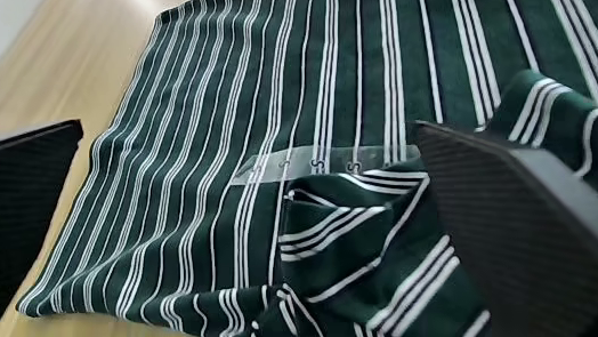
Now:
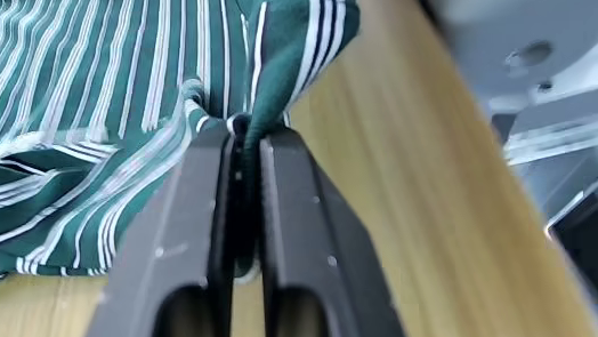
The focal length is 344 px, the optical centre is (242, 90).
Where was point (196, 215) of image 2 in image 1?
moved
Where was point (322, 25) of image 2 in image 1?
out of view
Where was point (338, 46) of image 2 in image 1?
out of view
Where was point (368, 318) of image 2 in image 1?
on the gripper
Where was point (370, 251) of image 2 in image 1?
on the gripper
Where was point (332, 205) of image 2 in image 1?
on the gripper
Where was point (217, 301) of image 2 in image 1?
on the gripper
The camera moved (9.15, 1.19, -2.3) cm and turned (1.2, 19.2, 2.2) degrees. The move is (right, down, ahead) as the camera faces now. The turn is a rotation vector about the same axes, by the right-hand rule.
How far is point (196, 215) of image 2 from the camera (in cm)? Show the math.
Same point in image 1: it moved, so can't triangulate
Depth by eye ≈ 6.1 cm
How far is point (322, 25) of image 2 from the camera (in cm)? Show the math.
Same point in image 1: out of view, so can't triangulate
Depth by eye ≈ 8.9 cm
